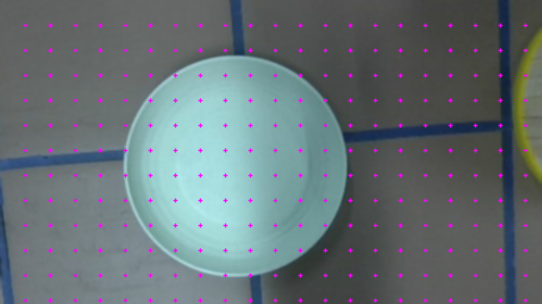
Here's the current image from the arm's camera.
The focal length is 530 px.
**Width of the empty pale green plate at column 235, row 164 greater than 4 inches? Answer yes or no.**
yes

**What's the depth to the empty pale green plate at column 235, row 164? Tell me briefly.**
Somewhere near 19.6 inches.

